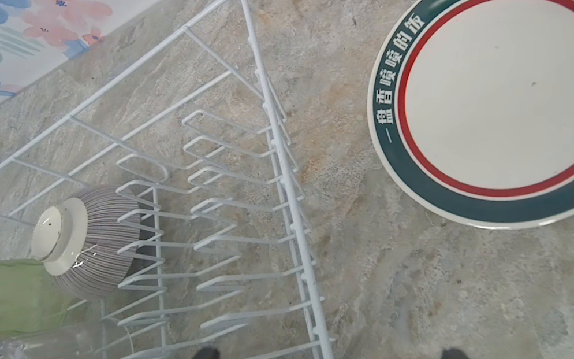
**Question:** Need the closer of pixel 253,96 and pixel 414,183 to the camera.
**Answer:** Pixel 414,183.

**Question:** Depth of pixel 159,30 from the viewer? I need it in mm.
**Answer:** 530 mm.

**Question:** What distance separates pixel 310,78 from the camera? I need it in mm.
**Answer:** 373 mm.

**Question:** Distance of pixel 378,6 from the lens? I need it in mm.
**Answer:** 347 mm.

